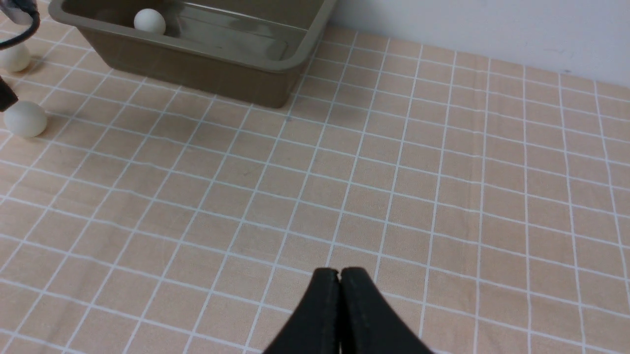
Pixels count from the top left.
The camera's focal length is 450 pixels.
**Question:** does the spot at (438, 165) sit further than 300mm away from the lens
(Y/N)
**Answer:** Y

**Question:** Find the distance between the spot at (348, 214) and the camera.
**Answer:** The camera is 47.1cm from the spot at (348, 214).

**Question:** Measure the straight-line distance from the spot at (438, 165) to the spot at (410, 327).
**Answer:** roughly 19.8cm

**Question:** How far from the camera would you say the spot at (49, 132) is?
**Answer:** About 51.6cm from the camera.

